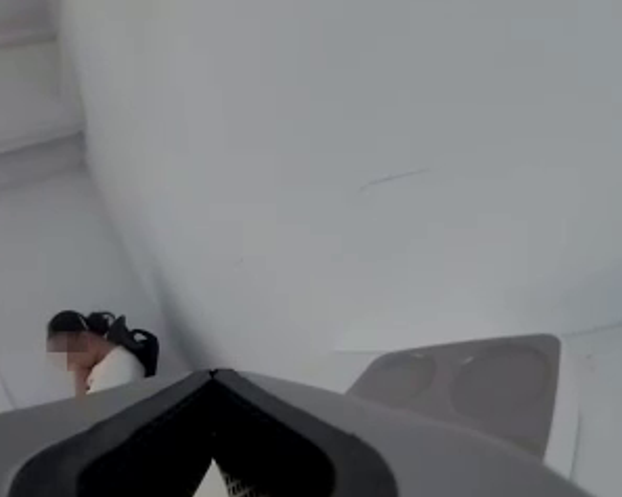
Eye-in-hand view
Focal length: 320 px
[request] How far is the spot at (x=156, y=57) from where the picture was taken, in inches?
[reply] 25.8in.
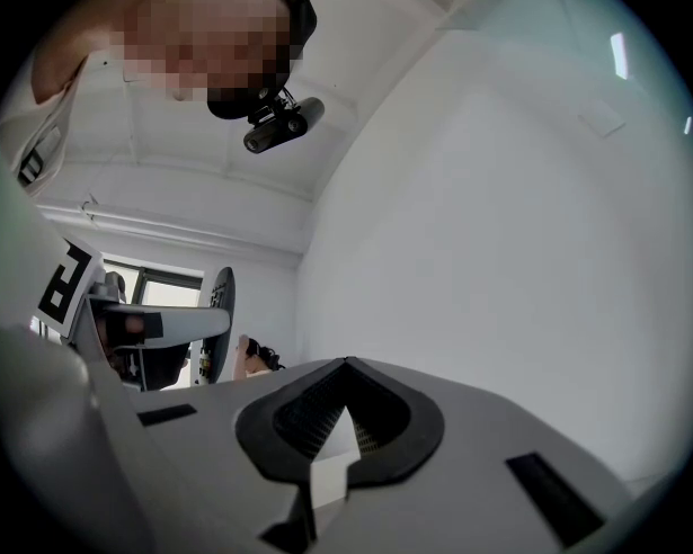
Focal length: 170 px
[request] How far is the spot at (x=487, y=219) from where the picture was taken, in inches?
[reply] 13.4in.
